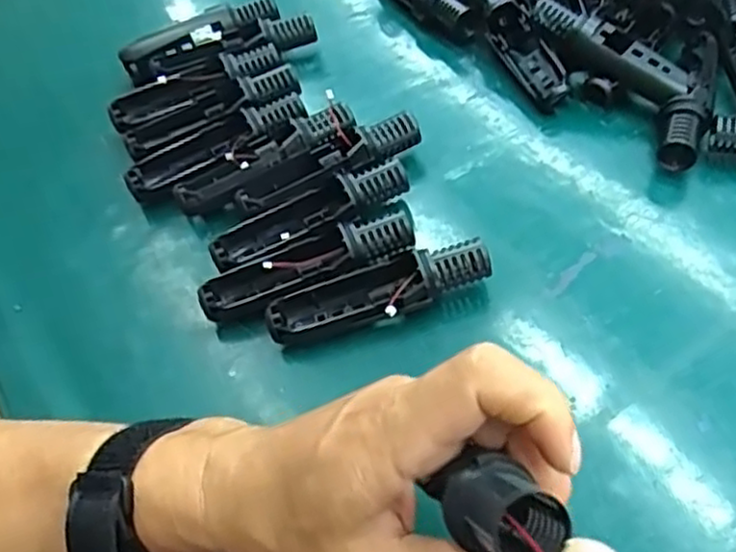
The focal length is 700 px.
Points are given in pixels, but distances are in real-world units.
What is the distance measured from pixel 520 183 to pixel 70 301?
0.914 feet

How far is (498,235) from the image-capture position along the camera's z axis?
412 millimetres

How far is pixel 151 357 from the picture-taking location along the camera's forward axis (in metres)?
0.40

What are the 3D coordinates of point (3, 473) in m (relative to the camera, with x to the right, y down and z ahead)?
(-0.143, 0.078, 0.287)

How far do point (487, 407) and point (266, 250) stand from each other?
0.22 metres

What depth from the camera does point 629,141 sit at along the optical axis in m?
0.45

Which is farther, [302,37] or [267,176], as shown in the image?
[302,37]

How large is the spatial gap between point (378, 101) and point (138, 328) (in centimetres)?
22.2

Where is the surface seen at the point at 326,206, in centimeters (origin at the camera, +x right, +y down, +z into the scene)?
(-2.4, -4.1, 42.1)

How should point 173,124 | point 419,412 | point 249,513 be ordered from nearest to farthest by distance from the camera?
1. point 419,412
2. point 249,513
3. point 173,124

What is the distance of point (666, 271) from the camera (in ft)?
1.26

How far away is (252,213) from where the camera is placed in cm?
42.7

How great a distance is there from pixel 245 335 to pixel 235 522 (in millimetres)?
161

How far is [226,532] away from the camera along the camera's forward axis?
25.3cm

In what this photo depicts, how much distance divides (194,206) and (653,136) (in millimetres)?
299

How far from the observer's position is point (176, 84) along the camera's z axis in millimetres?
509

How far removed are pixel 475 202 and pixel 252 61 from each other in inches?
7.68

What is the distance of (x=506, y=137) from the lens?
462 millimetres

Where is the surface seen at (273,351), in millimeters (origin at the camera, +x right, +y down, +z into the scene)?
(-52, 42, 396)

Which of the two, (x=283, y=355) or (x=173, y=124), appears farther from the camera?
(x=173, y=124)

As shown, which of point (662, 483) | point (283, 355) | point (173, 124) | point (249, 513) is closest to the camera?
point (249, 513)

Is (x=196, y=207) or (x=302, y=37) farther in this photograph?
(x=302, y=37)

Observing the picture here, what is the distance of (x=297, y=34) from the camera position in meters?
0.53
